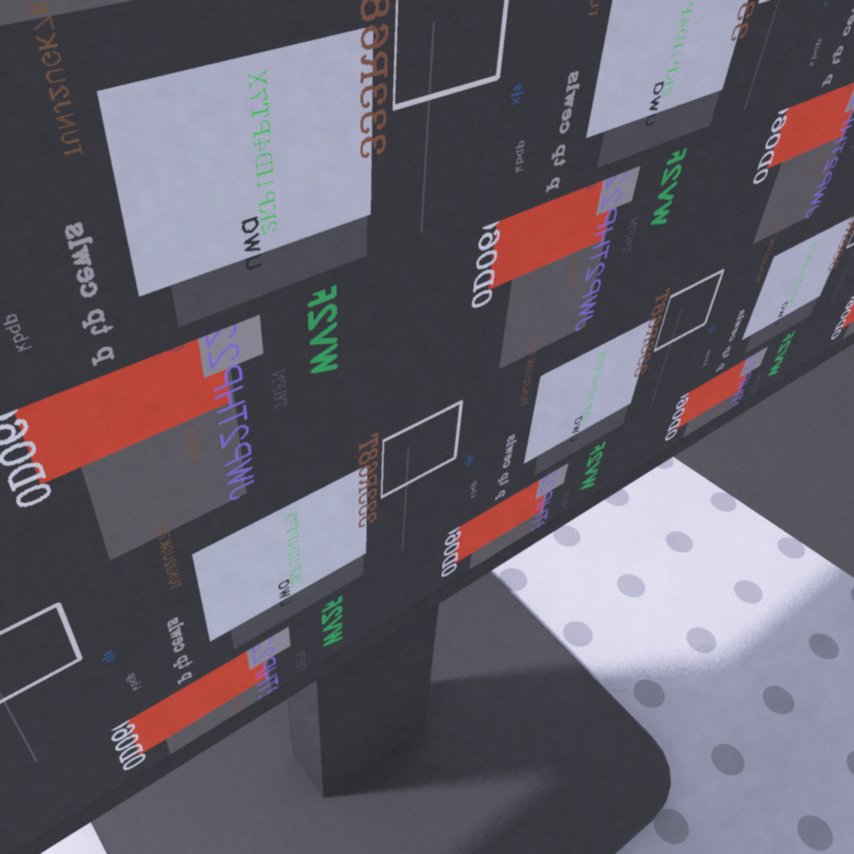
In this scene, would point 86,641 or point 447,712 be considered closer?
point 86,641

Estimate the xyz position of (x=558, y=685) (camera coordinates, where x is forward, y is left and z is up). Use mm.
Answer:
(432, -62, -123)

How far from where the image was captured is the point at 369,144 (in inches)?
6.95

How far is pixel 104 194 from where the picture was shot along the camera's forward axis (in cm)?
14.8

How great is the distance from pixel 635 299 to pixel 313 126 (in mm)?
143

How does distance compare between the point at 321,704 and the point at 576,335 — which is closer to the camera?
the point at 576,335

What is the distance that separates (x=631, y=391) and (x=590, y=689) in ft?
0.59

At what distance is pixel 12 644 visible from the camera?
0.20 meters

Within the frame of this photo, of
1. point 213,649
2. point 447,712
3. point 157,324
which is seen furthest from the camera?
point 447,712

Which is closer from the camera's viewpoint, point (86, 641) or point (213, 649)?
point (86, 641)

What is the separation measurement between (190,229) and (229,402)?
0.04m

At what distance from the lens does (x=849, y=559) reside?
4.452 ft

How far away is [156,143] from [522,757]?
33.3cm

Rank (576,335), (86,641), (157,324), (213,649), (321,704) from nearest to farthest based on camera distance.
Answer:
(157,324), (86,641), (213,649), (576,335), (321,704)

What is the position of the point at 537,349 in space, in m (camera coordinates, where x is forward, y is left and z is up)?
(0.261, -0.032, 0.022)

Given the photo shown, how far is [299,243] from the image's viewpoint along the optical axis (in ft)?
0.59

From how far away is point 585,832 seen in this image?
0.38 meters

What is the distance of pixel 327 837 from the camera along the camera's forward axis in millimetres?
376

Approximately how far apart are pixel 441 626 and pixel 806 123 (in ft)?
0.92

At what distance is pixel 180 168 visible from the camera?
6.06 inches

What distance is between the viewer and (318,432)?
22.0 centimetres

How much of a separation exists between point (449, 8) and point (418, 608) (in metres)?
0.20

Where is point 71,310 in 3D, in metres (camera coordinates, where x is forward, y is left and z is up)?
(0.157, 0.062, 0.020)
